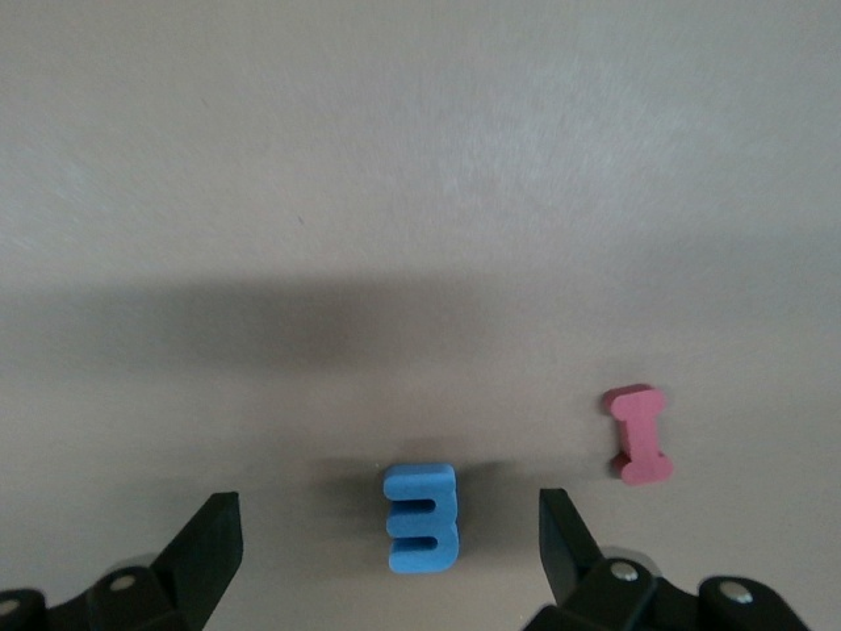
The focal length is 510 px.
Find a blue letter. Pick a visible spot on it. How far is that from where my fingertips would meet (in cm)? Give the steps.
Where the fingertips would meet: pixel (390, 502), depth ≈ 16.4 cm
Blue letter: pixel (423, 517), depth ≈ 16.6 cm
Forward = object depth - fingertip depth = 16.6 - 16.4 = 0.2 cm
Right of the fingertips ≈ 1.1 cm
Down from the fingertips ≈ 0.6 cm
Distance = sqrt(forward^2 + right^2 + down^2) = sqrt(0.2^2 + 1.1^2 + 0.6^2) = 1.3 cm
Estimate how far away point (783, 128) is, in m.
0.16
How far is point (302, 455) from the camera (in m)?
0.17
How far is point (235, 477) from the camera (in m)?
0.17
